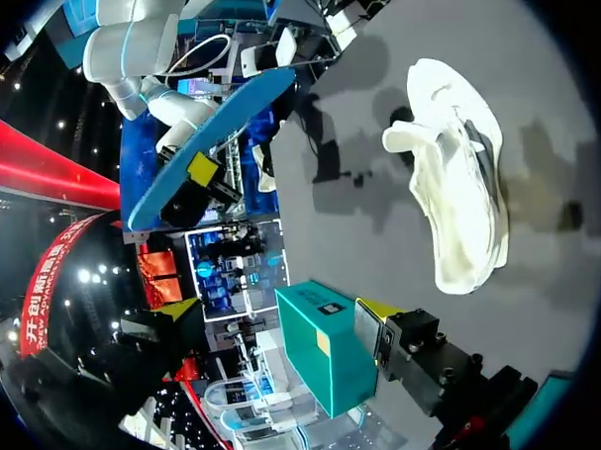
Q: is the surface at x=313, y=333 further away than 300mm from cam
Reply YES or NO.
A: YES
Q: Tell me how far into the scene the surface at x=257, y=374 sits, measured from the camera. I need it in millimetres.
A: 4662mm
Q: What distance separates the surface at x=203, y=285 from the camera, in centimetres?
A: 548.8cm
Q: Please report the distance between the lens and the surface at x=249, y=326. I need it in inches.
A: 221.1in
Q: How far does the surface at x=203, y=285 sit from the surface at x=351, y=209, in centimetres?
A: 608.0cm
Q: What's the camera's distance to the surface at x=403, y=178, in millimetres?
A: 327mm
